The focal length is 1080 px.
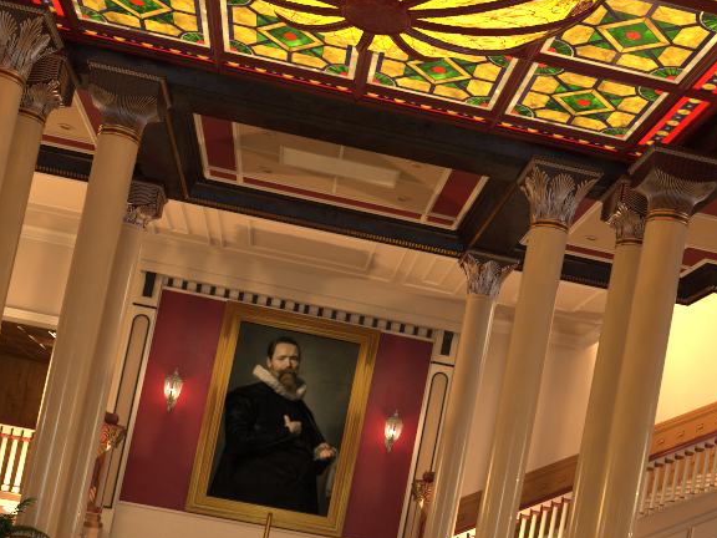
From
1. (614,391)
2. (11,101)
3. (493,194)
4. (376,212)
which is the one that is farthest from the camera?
(376,212)

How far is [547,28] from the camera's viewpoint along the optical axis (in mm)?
7708

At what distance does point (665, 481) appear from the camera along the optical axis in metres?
14.1

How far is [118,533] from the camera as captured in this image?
16.8 m

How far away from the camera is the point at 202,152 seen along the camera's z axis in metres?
12.5

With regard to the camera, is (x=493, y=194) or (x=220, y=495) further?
(x=220, y=495)

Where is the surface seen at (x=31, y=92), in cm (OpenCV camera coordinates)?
(-281, -146, 983)

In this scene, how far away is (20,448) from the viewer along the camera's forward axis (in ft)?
73.5

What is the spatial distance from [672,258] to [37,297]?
11.7 meters

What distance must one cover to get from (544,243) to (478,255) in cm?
312

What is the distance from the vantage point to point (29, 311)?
17648 millimetres

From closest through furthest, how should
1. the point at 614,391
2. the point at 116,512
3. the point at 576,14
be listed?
the point at 576,14, the point at 614,391, the point at 116,512

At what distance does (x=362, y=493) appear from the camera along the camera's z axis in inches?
680

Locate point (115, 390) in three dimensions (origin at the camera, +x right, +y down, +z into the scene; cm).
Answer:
(-390, 197, 1757)

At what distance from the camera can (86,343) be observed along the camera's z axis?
945 cm

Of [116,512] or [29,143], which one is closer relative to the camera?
[29,143]

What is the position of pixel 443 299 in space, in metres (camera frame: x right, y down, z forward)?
(1.38, 0.50, 17.64)

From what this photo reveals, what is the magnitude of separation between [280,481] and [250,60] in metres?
8.92

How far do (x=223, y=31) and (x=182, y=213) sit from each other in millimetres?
6257

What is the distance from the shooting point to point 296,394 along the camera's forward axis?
17.5 meters

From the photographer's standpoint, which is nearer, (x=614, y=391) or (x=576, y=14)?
(x=576, y=14)

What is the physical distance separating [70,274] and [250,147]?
3166mm

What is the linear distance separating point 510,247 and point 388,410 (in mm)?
5601
